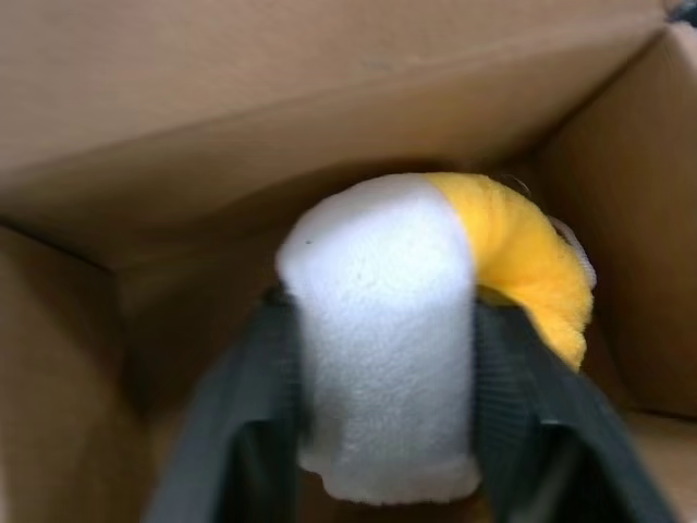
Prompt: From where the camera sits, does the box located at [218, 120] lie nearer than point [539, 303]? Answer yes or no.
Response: yes

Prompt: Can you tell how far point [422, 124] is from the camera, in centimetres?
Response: I'd estimate 8.0 cm.

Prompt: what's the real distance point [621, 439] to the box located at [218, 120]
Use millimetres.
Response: About 75 mm, straight-line.

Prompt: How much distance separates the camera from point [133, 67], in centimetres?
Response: Close to 6.3 cm.

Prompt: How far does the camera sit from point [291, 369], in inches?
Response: Roughly 2.7 in from the viewpoint.

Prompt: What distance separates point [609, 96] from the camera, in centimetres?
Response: About 9.1 cm from the camera.

